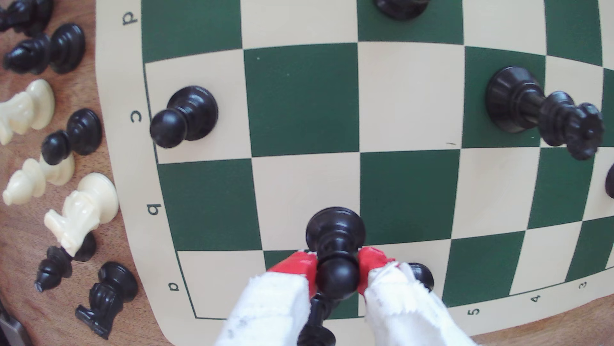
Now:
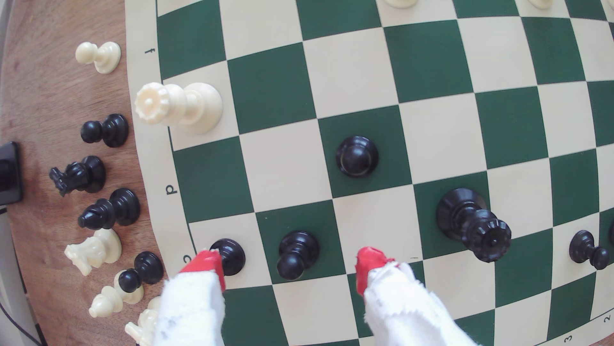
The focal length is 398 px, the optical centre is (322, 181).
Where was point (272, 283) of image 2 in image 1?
[252, 155]
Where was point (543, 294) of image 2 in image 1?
[575, 224]
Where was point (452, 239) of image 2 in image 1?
[501, 128]
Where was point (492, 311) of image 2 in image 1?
[522, 233]
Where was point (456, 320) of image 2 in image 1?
[482, 237]
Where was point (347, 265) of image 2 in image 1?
[362, 139]
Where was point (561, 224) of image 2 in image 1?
[603, 146]
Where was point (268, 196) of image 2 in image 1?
[267, 30]
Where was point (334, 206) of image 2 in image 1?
[358, 54]
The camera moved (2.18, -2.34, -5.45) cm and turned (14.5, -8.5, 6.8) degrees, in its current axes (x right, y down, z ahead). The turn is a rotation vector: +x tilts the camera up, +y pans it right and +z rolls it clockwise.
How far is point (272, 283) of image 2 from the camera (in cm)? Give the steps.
In image 1: (252, 155)
Lens distortion: small
Corrected for the turn = (252, 155) rotated by (-14.5, 8.5, -6.8) degrees = (315, 261)
Disparity in x = 315 - 272 = 43 px
Pixels from centre = 315 - 322 = -7 px
Depth = (focal length * move right - pixels from centre * move ahead) / disparity = (398 * 2.18 - (-7) * (-5.45)) / 43 = (867.64 - 38.15) / 43 = 829.49 / 43 = 19.3 cm
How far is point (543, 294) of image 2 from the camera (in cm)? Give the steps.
In image 1: (575, 224)
Lens distortion: too large to triangulate
Estimated depth ≈ 17.7 cm
